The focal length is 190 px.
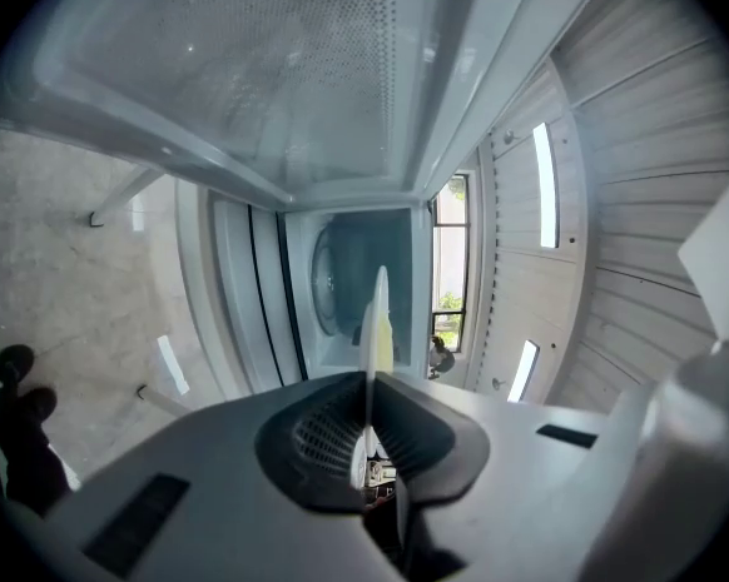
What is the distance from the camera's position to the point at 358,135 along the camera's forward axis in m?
0.106

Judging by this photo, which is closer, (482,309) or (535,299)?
(535,299)

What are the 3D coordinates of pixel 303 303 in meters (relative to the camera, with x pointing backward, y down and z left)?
(-0.299, 0.021, 0.099)

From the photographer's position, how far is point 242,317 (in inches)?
8.33

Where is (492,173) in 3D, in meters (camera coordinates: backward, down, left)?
(-2.298, -1.823, -2.015)

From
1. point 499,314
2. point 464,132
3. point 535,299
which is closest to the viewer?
point 464,132

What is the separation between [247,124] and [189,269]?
0.575 feet

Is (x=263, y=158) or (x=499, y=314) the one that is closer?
(x=263, y=158)

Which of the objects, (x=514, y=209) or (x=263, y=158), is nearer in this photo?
(x=263, y=158)

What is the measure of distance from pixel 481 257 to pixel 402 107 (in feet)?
10.949

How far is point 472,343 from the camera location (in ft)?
10.463

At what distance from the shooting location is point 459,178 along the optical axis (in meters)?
2.645

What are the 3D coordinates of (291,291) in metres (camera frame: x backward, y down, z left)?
(-0.314, 0.001, 0.126)

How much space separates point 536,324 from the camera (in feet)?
5.903

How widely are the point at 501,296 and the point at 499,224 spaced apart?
1.111 meters

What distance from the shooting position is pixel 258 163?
12.4 cm

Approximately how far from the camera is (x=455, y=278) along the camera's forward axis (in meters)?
3.129

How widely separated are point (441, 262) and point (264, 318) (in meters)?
3.224

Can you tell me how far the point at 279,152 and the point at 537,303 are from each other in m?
2.700

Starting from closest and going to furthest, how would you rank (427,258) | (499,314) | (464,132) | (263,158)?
1. (464,132)
2. (263,158)
3. (427,258)
4. (499,314)

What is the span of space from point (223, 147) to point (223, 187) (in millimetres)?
63

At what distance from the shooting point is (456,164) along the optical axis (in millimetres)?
132

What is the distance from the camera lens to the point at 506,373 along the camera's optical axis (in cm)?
240.4
